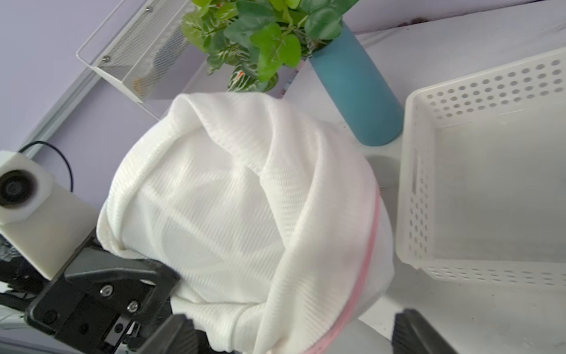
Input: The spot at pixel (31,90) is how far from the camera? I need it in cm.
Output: Estimated at 59.5 centimetres.
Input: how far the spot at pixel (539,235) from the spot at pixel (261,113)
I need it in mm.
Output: roughly 373 millimetres
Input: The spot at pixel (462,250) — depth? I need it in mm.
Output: Roughly 382 millimetres.
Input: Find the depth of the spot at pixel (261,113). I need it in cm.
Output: Approximately 14.2 centimetres.
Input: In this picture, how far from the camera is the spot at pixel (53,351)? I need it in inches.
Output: Its depth is about 29.2 inches.
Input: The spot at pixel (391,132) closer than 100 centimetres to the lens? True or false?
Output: true
